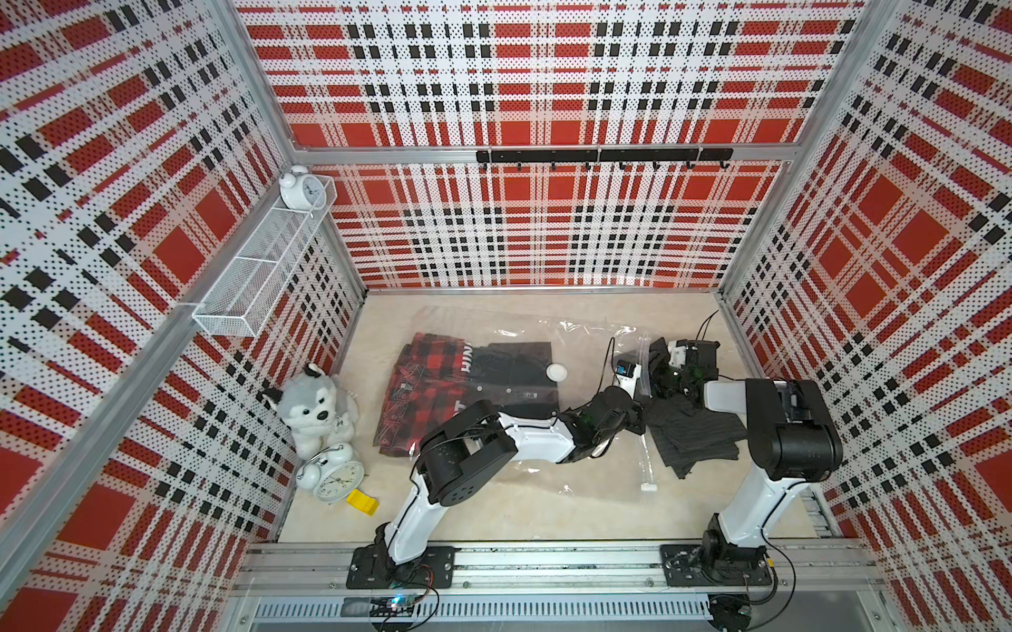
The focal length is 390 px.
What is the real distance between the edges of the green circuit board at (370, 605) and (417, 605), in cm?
10.5
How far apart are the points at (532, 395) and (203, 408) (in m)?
0.651
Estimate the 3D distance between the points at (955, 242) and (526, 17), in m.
0.817
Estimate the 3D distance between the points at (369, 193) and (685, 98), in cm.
78.9
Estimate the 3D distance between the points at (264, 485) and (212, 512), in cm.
13.9
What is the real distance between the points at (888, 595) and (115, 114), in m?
1.492
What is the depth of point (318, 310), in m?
1.053
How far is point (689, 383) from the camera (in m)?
0.804
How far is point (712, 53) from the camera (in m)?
0.777
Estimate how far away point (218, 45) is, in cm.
71.7
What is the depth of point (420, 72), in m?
0.799
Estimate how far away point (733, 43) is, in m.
0.766
